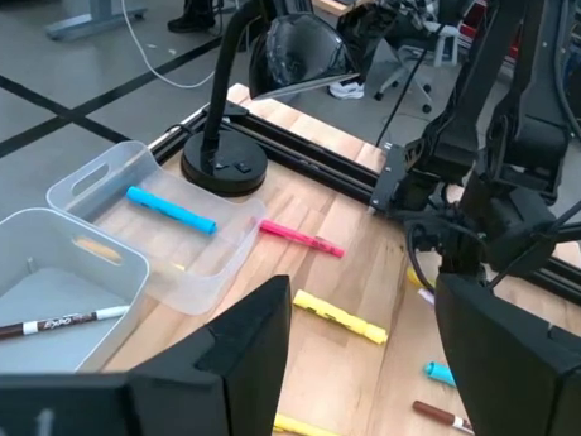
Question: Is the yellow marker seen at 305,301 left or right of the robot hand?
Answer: left

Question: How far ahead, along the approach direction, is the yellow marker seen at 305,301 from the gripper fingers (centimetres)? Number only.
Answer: 33.5

